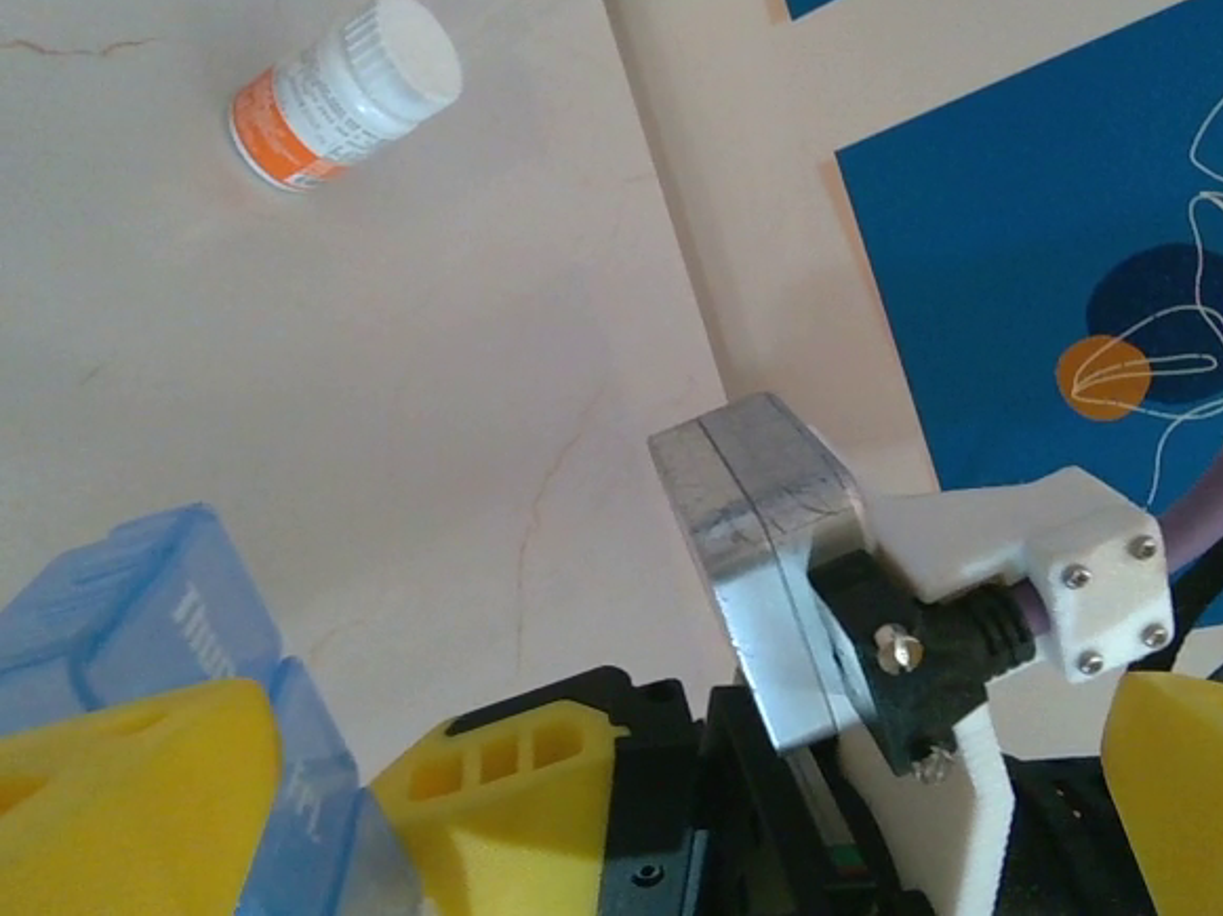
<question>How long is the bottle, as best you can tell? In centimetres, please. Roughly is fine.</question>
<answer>9</answer>
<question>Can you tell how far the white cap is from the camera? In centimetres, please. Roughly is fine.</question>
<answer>28</answer>
